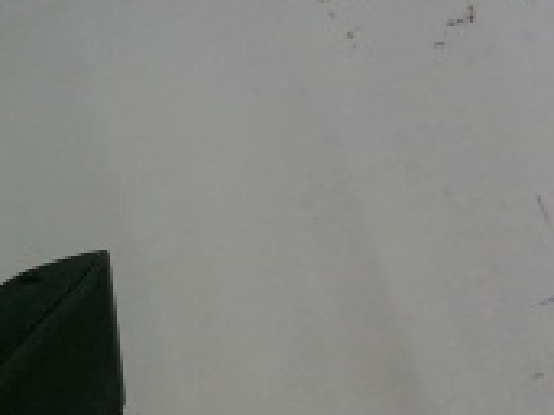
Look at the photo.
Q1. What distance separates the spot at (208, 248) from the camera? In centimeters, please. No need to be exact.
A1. roughly 30 centimeters

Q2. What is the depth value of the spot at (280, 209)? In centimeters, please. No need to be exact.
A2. roughly 30 centimeters

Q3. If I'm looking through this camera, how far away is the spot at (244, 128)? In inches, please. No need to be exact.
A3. roughly 12 inches

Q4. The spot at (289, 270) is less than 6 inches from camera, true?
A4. no

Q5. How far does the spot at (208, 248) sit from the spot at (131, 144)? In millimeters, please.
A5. roughly 58 millimeters

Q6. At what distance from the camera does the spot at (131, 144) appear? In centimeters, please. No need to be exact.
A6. roughly 32 centimeters

